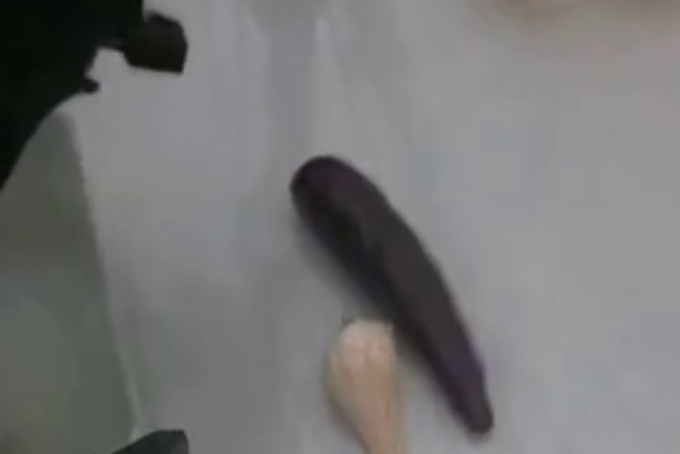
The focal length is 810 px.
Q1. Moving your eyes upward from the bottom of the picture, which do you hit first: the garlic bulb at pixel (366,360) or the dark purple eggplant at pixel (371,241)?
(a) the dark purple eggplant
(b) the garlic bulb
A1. b

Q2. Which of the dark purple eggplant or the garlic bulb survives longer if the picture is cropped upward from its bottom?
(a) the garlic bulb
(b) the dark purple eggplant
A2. b

